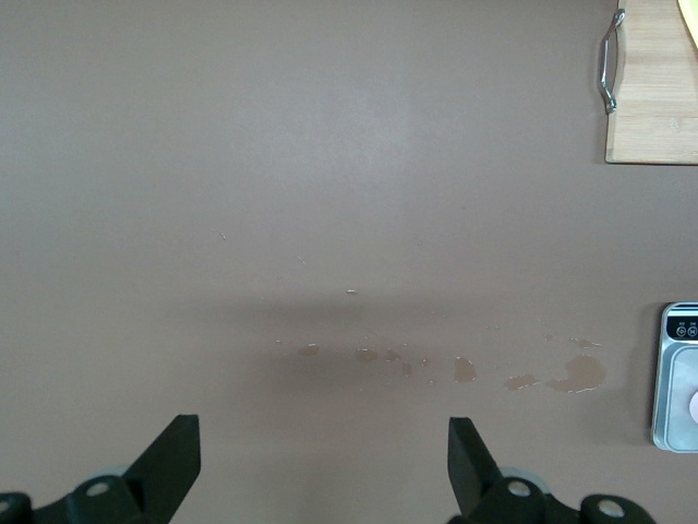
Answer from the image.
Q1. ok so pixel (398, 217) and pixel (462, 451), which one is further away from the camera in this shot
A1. I'd go with pixel (398, 217).

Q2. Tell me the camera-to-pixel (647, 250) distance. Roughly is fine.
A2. Its depth is about 547 mm.

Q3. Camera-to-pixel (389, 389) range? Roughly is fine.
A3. Somewhere near 572 mm.

